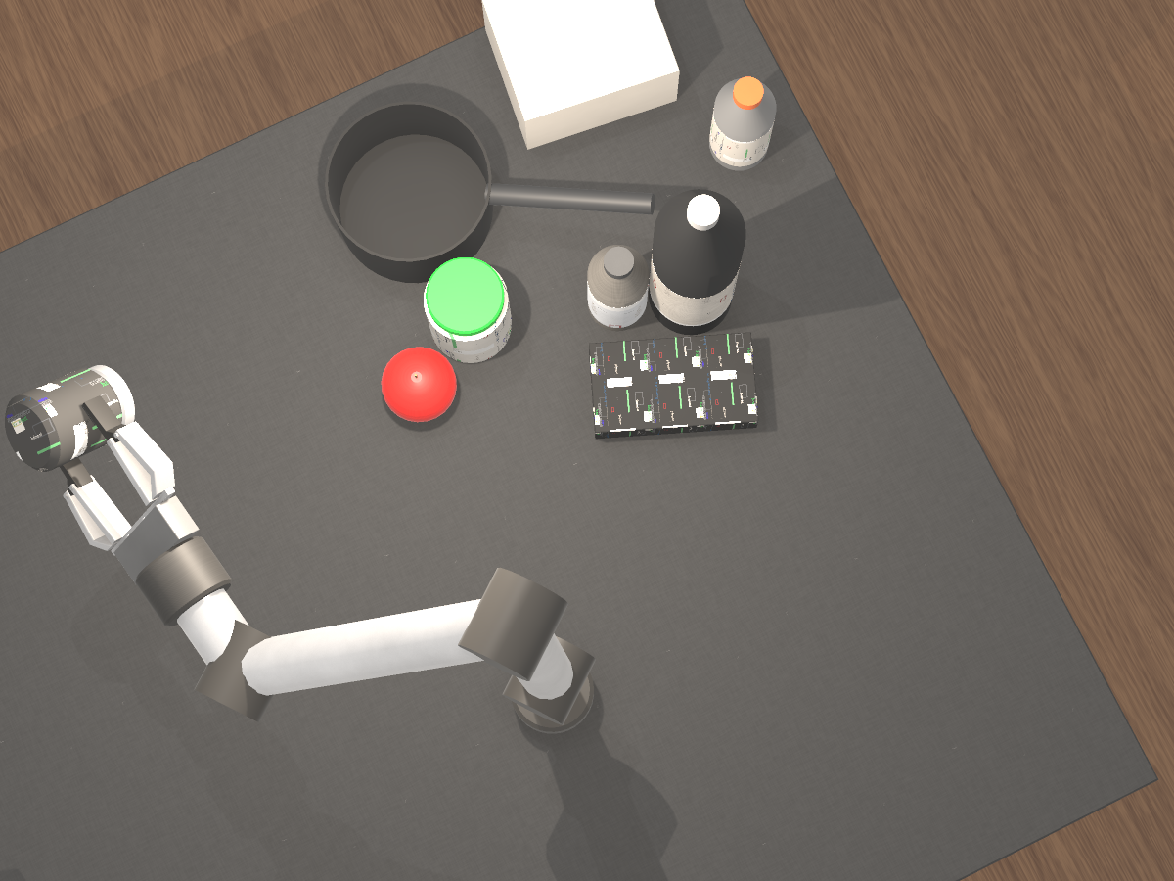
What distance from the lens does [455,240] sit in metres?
2.477

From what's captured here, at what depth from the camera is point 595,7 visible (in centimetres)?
242.8

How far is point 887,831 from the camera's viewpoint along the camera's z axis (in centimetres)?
236.3

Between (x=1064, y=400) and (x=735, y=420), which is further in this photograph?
(x=1064, y=400)

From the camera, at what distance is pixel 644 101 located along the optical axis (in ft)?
8.115

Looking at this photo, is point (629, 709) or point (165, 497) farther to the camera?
point (629, 709)

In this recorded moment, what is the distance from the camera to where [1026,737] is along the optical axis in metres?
2.381

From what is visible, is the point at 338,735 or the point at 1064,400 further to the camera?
the point at 1064,400

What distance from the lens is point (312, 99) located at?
322.1 cm

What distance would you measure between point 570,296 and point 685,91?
0.839 feet

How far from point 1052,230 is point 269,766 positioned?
1.388 meters

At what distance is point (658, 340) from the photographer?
7.950 feet

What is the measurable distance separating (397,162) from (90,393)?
1.806ft

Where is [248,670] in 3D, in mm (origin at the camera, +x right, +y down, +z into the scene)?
(-291, 197, 2019)

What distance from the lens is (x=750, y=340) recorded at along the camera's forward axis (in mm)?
2423

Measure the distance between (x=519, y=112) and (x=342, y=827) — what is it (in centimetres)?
75.5

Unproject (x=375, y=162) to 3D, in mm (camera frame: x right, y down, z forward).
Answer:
(-225, -294, 2493)
